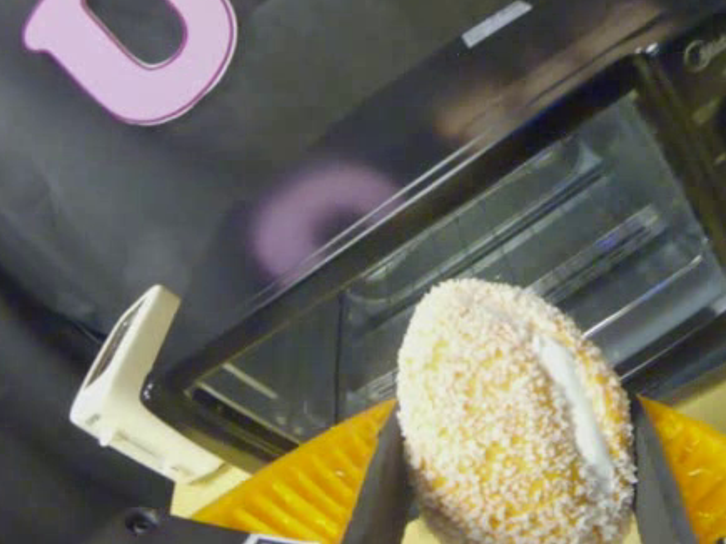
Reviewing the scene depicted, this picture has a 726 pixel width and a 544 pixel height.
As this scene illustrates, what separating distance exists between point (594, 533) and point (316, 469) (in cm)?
6.4

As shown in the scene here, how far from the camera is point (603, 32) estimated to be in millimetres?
176

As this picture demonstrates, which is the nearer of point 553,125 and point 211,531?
point 211,531

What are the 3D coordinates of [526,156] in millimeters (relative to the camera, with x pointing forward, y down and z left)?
(166, -43, -52)

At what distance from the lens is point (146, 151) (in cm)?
71.8

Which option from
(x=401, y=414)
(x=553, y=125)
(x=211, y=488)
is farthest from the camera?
(x=211, y=488)

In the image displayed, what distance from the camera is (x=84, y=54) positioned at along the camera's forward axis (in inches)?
24.88

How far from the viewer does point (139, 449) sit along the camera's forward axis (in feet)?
1.637

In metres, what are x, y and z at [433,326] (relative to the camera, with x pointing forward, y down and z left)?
(0.132, 0.015, -0.017)

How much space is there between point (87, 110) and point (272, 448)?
659mm

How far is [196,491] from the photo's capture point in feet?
1.736

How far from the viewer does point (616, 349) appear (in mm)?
245

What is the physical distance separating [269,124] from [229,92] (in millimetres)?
71

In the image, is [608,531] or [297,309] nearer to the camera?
[608,531]

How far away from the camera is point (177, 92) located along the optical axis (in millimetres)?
659

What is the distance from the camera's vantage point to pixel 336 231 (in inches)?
7.99

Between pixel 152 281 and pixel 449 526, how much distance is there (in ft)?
2.704

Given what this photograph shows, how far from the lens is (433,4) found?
1.845ft

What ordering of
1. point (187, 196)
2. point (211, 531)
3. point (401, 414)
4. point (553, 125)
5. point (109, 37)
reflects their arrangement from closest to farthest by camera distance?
point (211, 531), point (401, 414), point (553, 125), point (109, 37), point (187, 196)

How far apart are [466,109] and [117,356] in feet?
1.469

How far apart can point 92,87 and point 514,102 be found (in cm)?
69.2

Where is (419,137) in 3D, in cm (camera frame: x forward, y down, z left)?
(21.8, -6.3, -2.2)

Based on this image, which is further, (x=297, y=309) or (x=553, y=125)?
(x=297, y=309)
